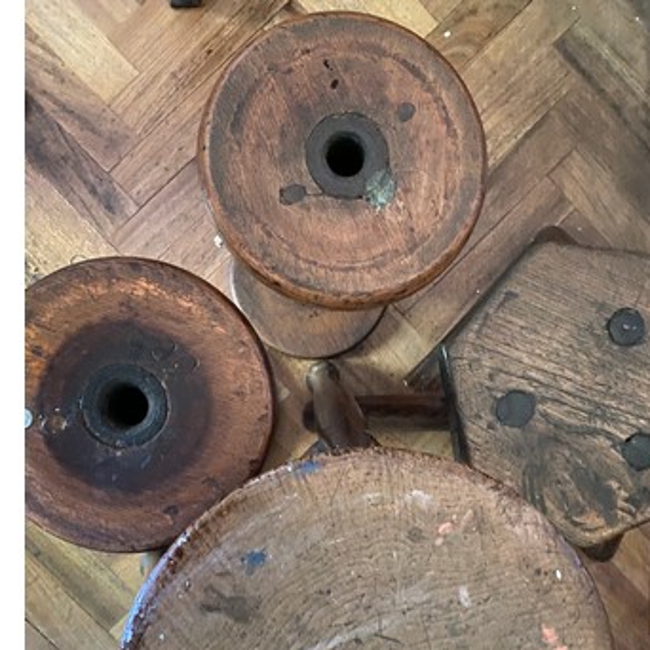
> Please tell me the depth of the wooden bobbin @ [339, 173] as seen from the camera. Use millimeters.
1063
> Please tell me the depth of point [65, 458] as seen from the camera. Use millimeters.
1097
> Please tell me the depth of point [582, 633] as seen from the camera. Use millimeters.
953
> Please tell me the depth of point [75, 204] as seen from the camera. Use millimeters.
1410
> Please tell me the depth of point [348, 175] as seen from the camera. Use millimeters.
1060
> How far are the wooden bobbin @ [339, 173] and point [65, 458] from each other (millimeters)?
310
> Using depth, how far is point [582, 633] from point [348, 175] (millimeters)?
391
